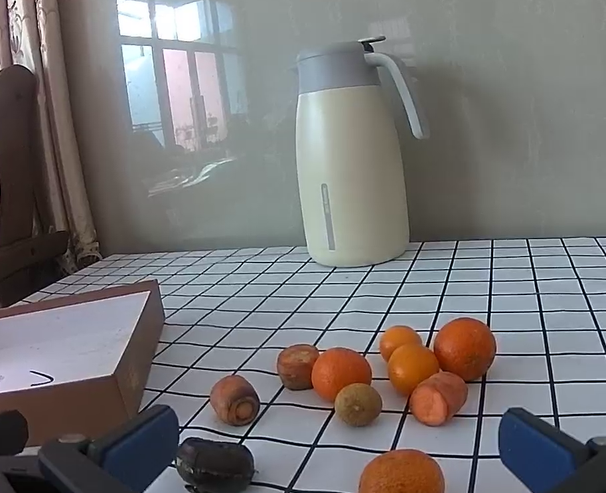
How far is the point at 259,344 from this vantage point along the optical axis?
0.427 meters

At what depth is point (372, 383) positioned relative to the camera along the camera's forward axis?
334 millimetres

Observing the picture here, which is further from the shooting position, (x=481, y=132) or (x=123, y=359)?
(x=481, y=132)

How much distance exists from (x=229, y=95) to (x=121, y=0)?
12.14 inches

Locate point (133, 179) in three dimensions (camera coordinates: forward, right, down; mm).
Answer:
(867, -309, -127)

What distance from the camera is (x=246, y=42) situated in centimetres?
72.3

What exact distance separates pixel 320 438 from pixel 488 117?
1.661 feet

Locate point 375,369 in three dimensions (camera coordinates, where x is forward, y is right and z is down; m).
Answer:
(0.356, 0.053, 0.090)

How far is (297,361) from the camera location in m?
0.342

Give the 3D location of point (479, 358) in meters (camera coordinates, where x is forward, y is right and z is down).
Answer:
(0.301, 0.114, 0.071)

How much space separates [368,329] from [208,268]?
33.1cm

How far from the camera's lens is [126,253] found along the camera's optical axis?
91.7 cm

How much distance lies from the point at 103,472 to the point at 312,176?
534 mm

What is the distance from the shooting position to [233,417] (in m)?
0.300

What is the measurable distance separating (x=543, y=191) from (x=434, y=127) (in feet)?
0.569

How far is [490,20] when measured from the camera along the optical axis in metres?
0.585

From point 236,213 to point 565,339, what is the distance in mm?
569

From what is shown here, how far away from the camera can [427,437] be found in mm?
265

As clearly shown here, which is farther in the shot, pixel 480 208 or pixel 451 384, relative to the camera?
pixel 480 208

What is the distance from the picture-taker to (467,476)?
0.740ft

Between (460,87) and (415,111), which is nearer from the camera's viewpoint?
(415,111)

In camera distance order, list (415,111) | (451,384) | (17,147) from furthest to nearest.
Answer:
(17,147) → (415,111) → (451,384)

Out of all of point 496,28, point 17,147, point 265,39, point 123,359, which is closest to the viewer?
point 123,359
